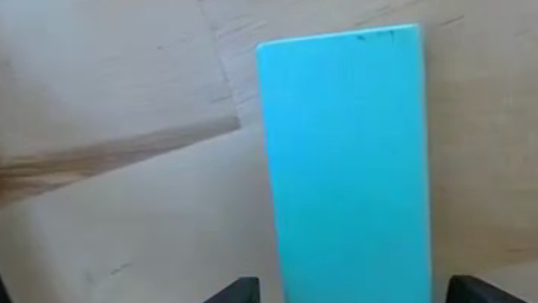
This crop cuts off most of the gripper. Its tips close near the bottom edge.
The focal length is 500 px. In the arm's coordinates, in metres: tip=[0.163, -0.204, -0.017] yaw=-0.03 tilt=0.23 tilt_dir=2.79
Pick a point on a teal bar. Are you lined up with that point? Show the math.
Teal bar: at (345, 226)
Spot straight below the gripper: (365, 301)
Error right in the picture: about -0.003 m
Error up in the picture: about 0.022 m
Picture right, in the arm's axes = (cos(yaw), sin(yaw)) = (cos(-0.03), sin(-0.03)) = (1.000, -0.030)
Picture up, in the arm's axes = (-sin(yaw), cos(yaw)) = (0.030, 1.000)
Move = error right * picture right + error up * picture up = -0.003 * (1.000, -0.030) + 0.022 * (0.030, 1.000) = (-0.002, 0.022) m
Target = tip + move = (0.163, -0.204) + (-0.002, 0.022) = (0.161, -0.182) m
Length of the move = sqrt((-0.002)^2 + 0.022^2) = 0.022 m
Lined up (within 0.02 m)? 0.022 >= 0.02, so no
